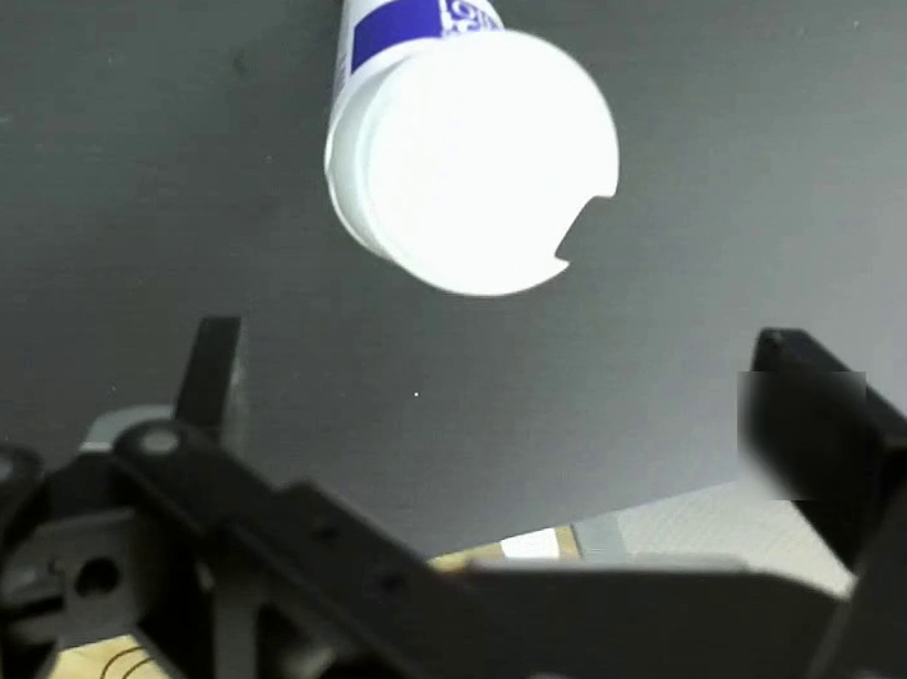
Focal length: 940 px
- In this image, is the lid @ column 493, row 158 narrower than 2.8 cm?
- no
